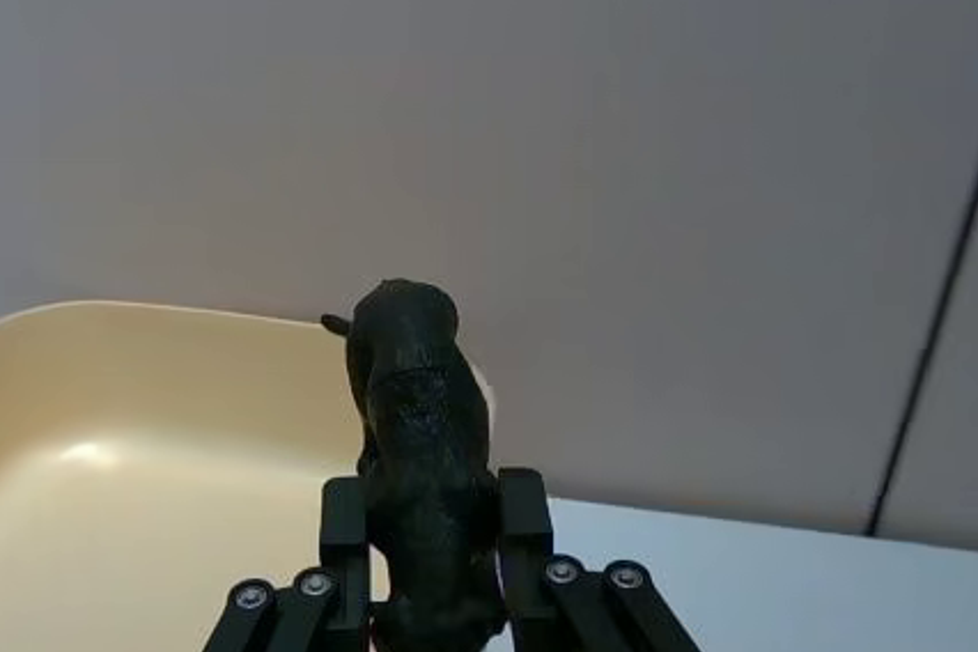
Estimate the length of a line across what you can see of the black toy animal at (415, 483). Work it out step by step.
Real size ≈ 2.3 cm
Edges: (365, 492), (490, 472)
Size in the image = √((490 - 365)² + (492 - 472)²) = 127 px
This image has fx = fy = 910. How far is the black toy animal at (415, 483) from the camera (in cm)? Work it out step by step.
Distance = focal length × real size / size in the image = 910 × 2.3 / 127 = 16.5 cm
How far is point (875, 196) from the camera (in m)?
0.32
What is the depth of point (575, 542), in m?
0.40
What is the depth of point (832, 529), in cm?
40.8
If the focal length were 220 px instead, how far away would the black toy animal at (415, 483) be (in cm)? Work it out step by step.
Distance = focal length × real size / size in the image = 220 × 2.3 / 127 = 4.0 cm
